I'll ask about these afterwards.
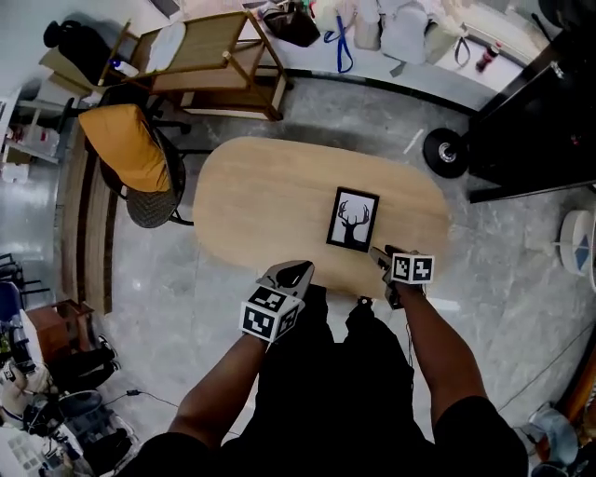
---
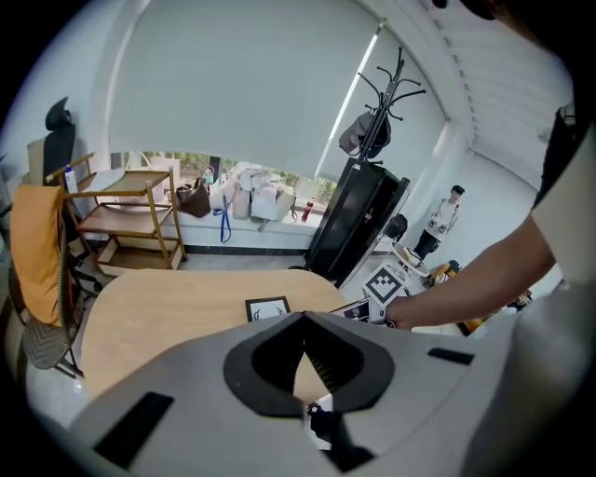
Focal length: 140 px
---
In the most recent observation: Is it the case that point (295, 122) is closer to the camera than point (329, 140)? Yep
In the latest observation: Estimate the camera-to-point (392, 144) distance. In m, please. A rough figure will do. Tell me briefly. Relative to the camera, point (392, 144) sits at a depth of 1.16 metres.
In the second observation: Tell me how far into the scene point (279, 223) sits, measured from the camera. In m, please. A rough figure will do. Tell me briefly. Seen from the camera, point (279, 223) lies at a depth of 1.11 metres.
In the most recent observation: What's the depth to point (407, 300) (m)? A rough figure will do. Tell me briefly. Along the camera's viewing axis, point (407, 300) is 0.23 metres out.
